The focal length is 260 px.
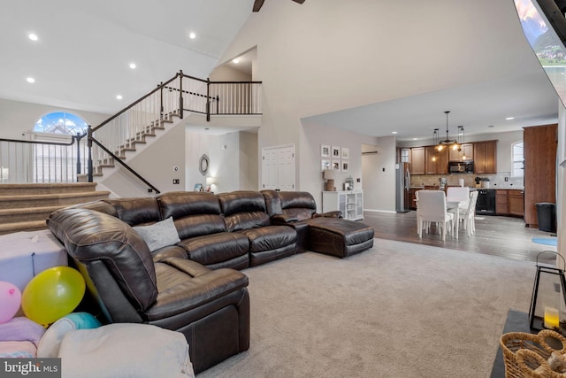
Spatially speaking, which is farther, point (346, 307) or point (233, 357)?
point (346, 307)

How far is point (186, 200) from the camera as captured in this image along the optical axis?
11.8 ft

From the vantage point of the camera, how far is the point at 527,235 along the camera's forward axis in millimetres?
5383

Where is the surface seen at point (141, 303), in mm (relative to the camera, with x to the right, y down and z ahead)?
(-700, 563, 1285)

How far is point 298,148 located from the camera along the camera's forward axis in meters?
6.48

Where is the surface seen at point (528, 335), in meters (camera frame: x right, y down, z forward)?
(1.17, 0.69, 1.24)

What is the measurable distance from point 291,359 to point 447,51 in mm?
5020

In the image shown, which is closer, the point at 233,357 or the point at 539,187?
the point at 233,357

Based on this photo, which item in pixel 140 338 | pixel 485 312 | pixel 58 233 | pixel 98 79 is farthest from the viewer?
pixel 98 79

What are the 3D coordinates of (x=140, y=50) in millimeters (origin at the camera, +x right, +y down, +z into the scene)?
(-3924, -3790, 7156)

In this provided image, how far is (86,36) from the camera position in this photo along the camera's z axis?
626 cm

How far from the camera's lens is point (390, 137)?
30.3 feet

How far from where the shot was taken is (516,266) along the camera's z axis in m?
3.46

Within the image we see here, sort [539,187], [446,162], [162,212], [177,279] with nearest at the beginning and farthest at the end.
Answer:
1. [177,279]
2. [162,212]
3. [539,187]
4. [446,162]

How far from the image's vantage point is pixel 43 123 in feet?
26.3

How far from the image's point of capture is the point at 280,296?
266 centimetres

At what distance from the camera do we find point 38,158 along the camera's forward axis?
7.48 metres

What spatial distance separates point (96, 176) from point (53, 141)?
4433 mm

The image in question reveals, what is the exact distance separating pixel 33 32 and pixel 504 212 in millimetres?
13395

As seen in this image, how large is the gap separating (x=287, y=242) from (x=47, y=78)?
7996 millimetres

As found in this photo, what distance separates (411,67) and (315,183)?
3.35 meters

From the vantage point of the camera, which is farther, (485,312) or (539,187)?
(539,187)

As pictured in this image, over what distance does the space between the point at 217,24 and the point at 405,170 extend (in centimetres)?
799
